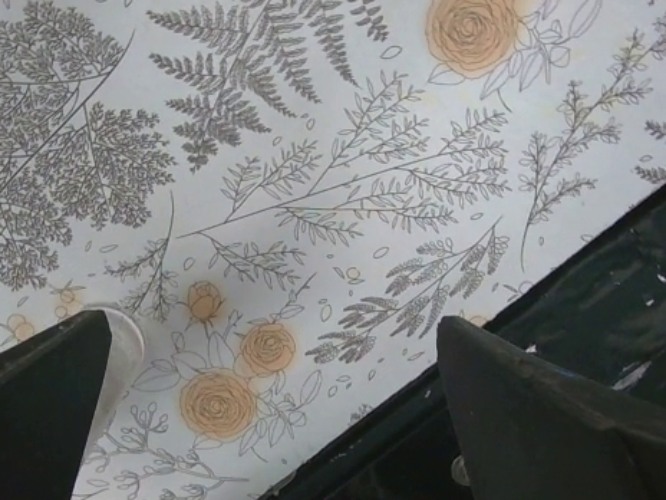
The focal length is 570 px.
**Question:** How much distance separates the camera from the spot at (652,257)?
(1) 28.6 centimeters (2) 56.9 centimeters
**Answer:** 1

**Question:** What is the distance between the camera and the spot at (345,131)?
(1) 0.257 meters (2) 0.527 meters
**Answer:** 1

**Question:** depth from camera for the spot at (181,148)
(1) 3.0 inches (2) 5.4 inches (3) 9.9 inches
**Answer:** 3

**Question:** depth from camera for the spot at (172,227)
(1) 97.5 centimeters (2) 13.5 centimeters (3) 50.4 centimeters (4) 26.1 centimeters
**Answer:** 4

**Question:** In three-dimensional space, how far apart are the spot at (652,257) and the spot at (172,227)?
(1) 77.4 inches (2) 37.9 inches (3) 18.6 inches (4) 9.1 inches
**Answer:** 4

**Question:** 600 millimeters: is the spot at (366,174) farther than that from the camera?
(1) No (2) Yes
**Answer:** 1

